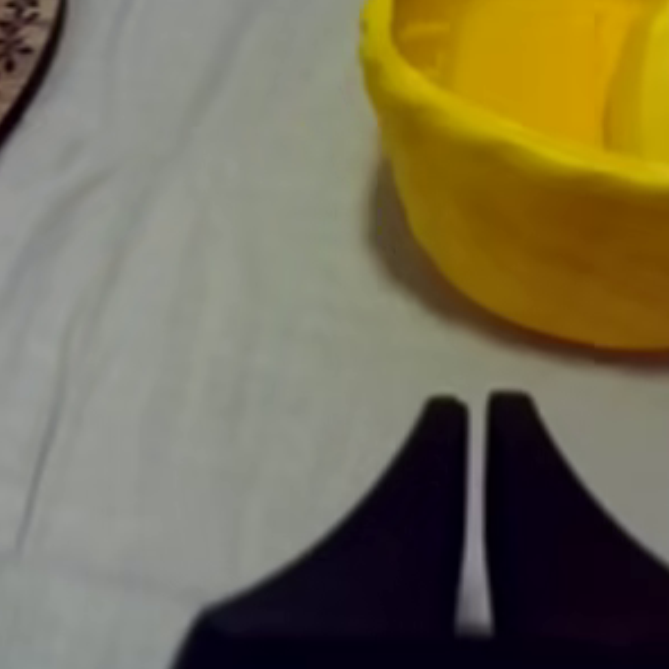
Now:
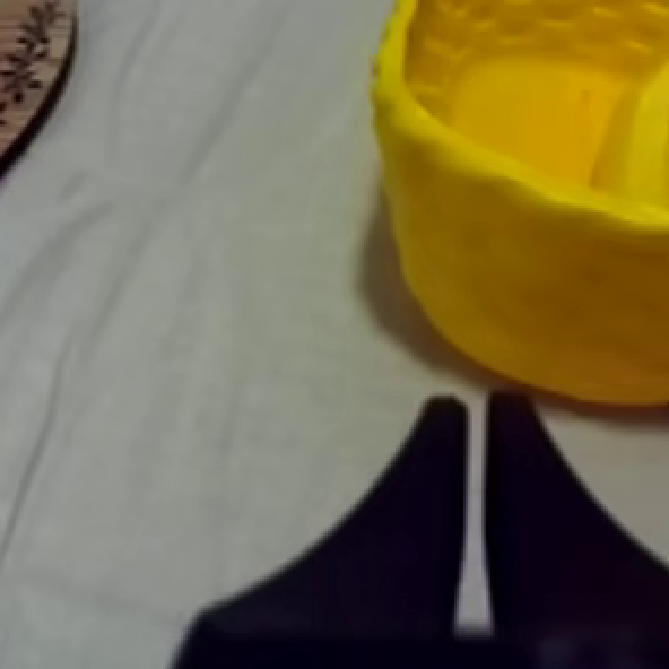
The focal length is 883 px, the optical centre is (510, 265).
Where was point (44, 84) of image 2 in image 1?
[35, 49]
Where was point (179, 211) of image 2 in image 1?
[179, 170]
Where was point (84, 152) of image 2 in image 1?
[80, 116]
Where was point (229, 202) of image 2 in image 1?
[230, 157]
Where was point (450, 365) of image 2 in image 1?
[464, 316]
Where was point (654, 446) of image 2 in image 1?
out of view
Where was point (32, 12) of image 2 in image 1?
out of view
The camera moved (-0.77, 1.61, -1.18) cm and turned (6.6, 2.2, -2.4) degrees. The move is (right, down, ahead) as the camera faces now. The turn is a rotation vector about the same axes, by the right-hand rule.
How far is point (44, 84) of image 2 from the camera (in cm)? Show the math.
Match in image 1: (35, 49)
Lens distortion: too large to triangulate
Estimated depth ~ 33.7 cm
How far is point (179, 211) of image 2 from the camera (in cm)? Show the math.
Match in image 1: (179, 170)
Lens distortion: too large to triangulate
Estimated depth ~ 32.4 cm
